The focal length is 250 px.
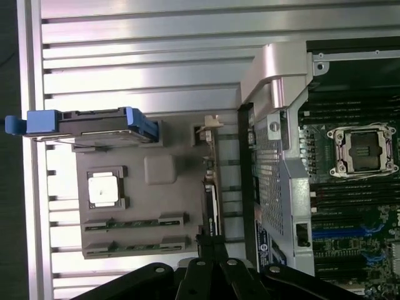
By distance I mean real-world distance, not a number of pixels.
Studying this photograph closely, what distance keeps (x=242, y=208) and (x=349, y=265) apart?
6.88 inches

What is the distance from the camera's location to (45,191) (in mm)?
380

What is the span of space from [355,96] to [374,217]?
0.181 metres

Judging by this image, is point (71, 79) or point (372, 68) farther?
point (71, 79)

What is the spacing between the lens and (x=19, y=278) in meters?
1.225

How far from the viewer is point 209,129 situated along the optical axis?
0.968 ft

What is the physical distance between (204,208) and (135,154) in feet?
0.446

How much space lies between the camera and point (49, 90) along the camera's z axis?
1.260 ft

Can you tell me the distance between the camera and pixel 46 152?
383 millimetres

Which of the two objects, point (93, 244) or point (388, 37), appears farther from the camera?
point (93, 244)

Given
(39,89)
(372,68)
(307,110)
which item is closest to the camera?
(372,68)

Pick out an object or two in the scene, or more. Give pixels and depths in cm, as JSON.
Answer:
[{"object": "ram", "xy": [142, 223], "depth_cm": 36.4}]

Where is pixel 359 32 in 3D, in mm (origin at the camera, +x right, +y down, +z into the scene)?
(254, -191, 385)

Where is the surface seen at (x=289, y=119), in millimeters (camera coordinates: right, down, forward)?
(83, -31, 228)

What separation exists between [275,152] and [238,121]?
0.457ft

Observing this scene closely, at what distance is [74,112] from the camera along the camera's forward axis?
0.744ft

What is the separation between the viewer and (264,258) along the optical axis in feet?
1.178

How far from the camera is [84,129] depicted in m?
0.226
